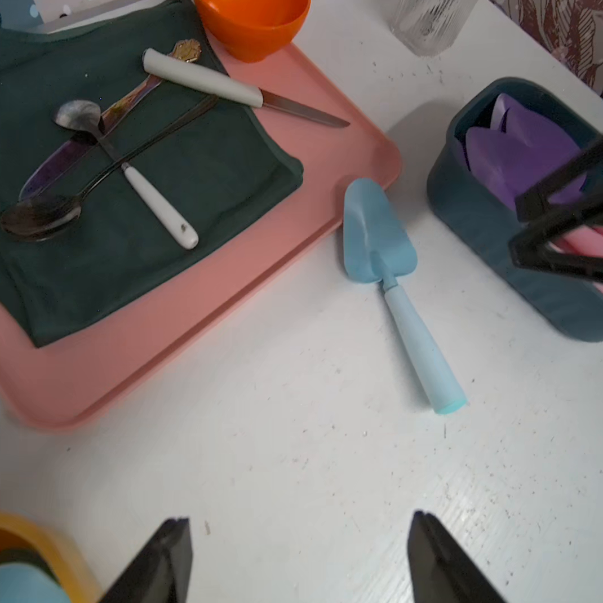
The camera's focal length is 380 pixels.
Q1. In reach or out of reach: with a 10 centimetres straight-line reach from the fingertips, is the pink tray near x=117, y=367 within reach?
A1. no

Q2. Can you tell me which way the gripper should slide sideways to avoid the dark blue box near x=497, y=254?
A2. left

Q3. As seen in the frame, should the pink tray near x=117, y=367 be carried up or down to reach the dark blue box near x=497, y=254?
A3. up

